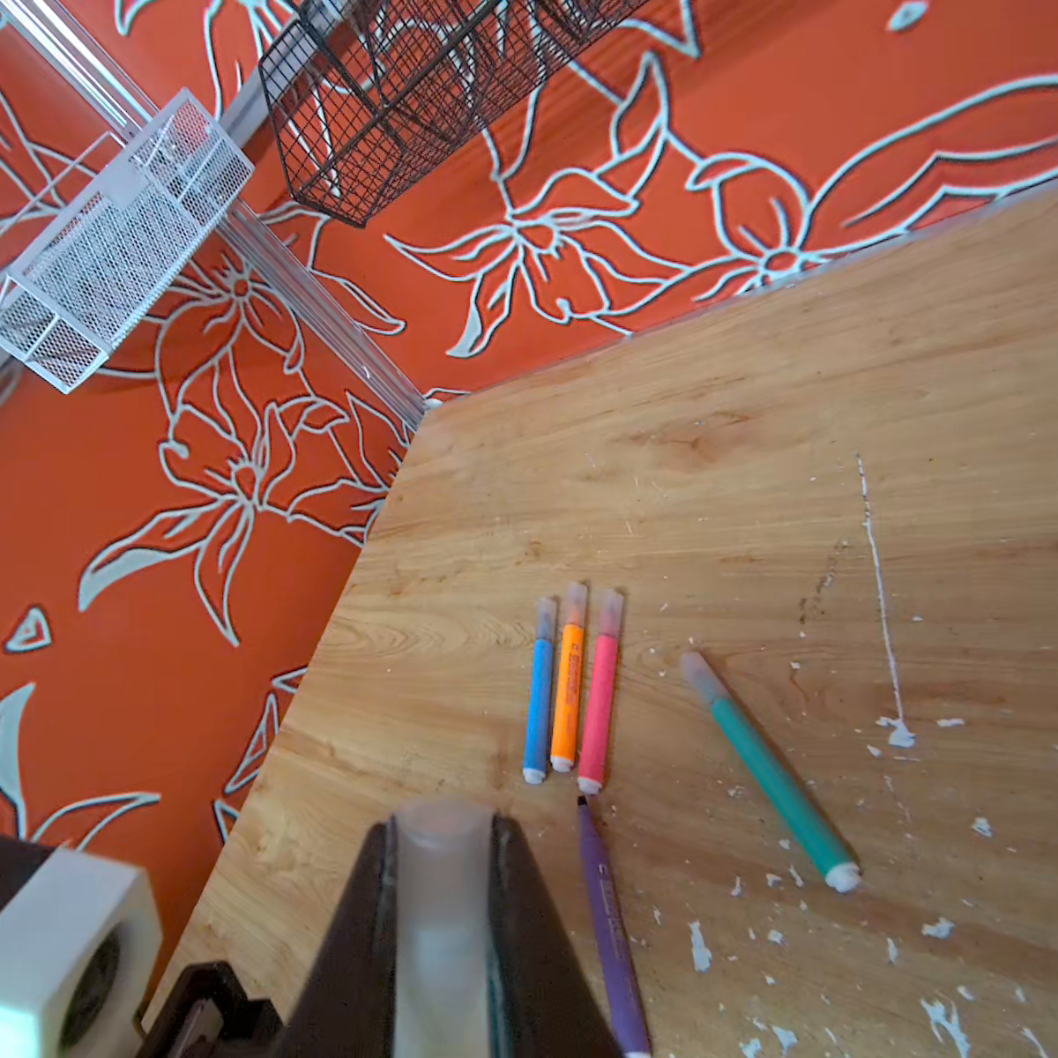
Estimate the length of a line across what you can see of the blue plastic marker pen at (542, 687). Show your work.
Real span ≈ 13.6 cm
Edges: (534, 784), (550, 598)
Span in the image = √((550 - 534)² + (784 - 598)²) = 187 px
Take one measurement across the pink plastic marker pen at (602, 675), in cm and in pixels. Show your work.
Real span ≈ 13.6 cm
Edges: (589, 794), (613, 590)
Span in the image = √((613 - 589)² + (794 - 590)²) = 205 px
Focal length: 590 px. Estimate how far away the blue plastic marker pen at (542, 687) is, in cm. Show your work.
Distance = focal length × real span / span in the image = 590 × 13.6 / 187 = 42.9 cm
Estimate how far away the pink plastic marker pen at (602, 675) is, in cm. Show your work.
Distance = focal length × real span / span in the image = 590 × 13.6 / 205 = 39.1 cm
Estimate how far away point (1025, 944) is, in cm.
22.9
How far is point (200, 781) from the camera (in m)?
0.646
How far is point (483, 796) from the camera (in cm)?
43.2
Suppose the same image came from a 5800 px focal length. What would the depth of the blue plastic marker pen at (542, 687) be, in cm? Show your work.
Distance = focal length × real span / span in the image = 5800 × 13.6 / 187 = 421.8 cm
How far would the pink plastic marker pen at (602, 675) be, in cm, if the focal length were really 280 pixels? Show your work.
Distance = focal length × real span / span in the image = 280 × 13.6 / 205 = 18.6 cm
